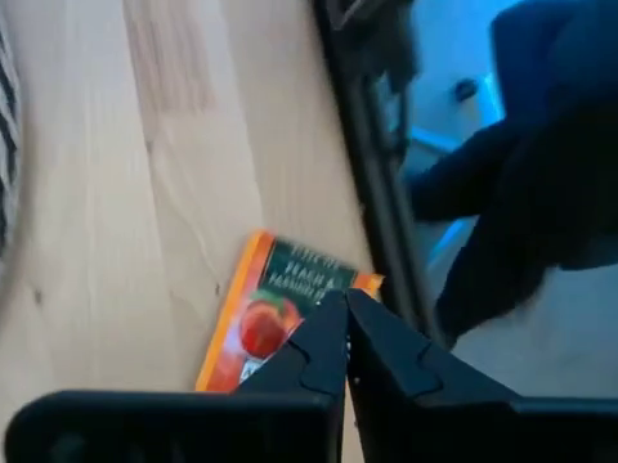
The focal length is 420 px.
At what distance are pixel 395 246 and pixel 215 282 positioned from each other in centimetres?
9.3

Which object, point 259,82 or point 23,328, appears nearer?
point 23,328

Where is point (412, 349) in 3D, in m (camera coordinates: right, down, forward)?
(0.018, 0.020, 0.072)

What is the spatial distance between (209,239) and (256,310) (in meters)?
0.038

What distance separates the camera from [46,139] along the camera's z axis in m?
0.167

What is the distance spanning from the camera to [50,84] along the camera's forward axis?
172 millimetres

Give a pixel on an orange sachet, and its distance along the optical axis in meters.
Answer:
(262, 315), 0.185 meters

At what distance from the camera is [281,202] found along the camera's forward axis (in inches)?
7.89

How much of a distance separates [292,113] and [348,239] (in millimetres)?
69

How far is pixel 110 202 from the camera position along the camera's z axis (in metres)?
0.172

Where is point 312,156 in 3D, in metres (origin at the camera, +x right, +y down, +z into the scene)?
(0.001, -0.038, 0.211)

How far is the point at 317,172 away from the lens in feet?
0.690

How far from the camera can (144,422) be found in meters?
0.035

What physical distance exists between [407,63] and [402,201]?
68 mm

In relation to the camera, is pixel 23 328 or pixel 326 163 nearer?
pixel 23 328

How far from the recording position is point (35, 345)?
15.3 cm

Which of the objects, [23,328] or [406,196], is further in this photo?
[406,196]

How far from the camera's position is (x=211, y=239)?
18.5cm
